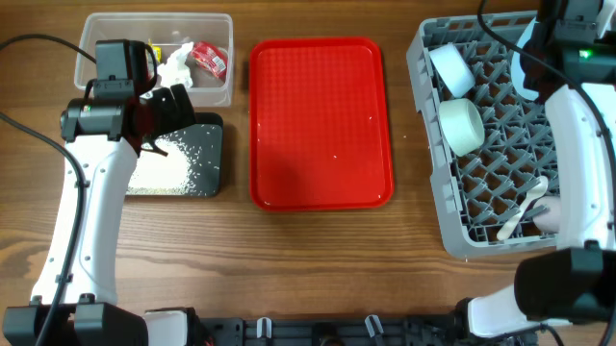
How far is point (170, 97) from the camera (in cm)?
66.7
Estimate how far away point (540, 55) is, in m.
0.495
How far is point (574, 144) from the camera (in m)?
0.451
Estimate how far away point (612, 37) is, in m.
0.574
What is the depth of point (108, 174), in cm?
45.5
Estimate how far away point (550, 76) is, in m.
0.487
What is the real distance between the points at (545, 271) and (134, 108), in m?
0.474
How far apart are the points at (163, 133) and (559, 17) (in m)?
0.554
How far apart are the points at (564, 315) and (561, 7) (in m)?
0.348
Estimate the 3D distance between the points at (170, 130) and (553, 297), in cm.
54.5
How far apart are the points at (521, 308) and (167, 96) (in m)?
0.552
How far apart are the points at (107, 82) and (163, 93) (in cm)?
13.1
